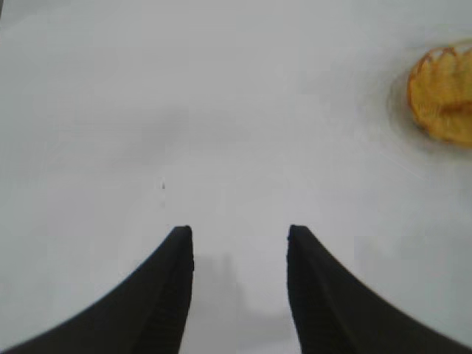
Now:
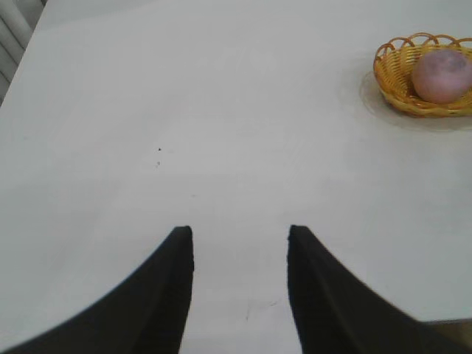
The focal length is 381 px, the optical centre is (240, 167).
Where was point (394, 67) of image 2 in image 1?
[431, 82]
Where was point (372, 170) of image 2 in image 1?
[394, 216]
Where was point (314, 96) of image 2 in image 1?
[335, 114]
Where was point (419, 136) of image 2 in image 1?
[449, 168]
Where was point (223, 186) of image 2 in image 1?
[236, 238]
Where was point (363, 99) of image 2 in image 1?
[391, 118]
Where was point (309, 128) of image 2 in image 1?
[328, 160]
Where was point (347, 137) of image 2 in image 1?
[370, 172]
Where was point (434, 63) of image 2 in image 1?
out of view
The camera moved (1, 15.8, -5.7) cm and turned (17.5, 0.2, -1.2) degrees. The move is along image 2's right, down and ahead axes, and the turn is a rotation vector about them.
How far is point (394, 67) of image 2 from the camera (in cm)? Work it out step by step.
In image 1: (431, 82)
Lens distortion: small
Corrected for the turn = (431, 82) rotated by (-17.5, -0.2, 1.2) degrees = (426, 204)
Shift in y = 204 - 67 = 137 px
Pixels from centre = 204 - 167 = 37 px
Depth = (focal length * move down - pixels from centre * move ahead) / shift = (381 * 15.8 - 37 * (-5.7)) / 137 = (6019.8 - (-210.9)) / 137 = 6230.7 / 137 = 45.5 cm
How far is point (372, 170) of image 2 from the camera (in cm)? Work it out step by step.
In image 1: (394, 216)
Lens distortion: small
Corrected for the turn = (394, 216) rotated by (-17.5, -0.2, 1.2) degrees = (404, 347)
Shift in y = 347 - 170 = 177 px
Pixels from centre = 347 - 167 = 180 px
Depth = (focal length * move down - pixels from centre * move ahead) / shift = (381 * 15.8 - 180 * (-5.7)) / 177 = (6019.8 - (-1026)) / 177 = 7045.8 / 177 = 39.8 cm
